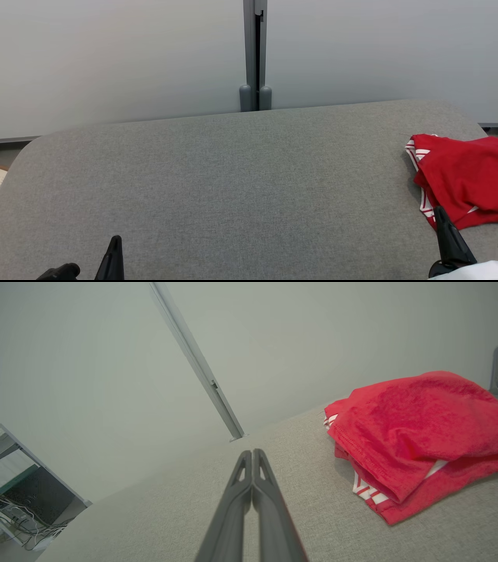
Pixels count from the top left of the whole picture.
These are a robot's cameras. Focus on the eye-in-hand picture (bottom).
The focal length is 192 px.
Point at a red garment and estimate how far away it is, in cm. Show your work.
Location: (408, 437)
Endpoints: (391, 380), (450, 494)
Span in the image = sqrt((450 - 391)^2 + (494 - 380)^2) = 128 px
Actual span: about 14.9 cm
Distance from the camera = focal length * actual span / span in the image = 192 * 14.9 / 128 = 22.4 cm
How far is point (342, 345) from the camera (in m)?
0.67
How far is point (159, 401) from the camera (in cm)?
81.7
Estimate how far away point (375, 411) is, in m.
0.24
